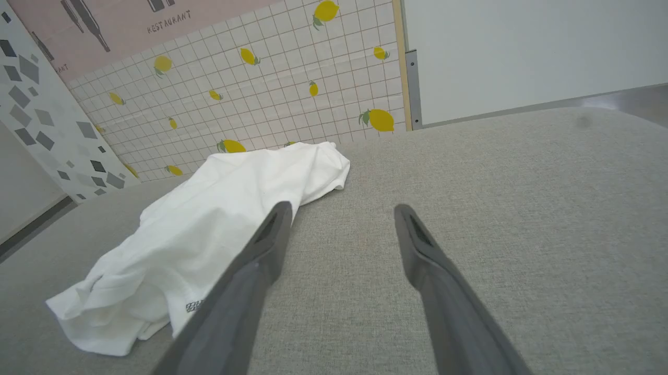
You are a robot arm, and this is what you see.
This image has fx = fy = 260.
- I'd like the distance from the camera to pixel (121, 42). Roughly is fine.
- Roughly 86 centimeters.
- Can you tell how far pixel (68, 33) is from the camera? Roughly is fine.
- Looks like 85 centimeters.
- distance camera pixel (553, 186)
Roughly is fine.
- 25 centimeters, roughly.
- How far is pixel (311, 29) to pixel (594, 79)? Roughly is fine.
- I'd say 104 centimeters.
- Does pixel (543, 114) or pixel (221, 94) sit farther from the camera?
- Pixel (221, 94), I'd say.
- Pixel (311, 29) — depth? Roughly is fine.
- Roughly 77 centimeters.
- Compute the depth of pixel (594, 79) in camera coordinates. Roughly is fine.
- The camera is 91 centimeters from pixel (594, 79).
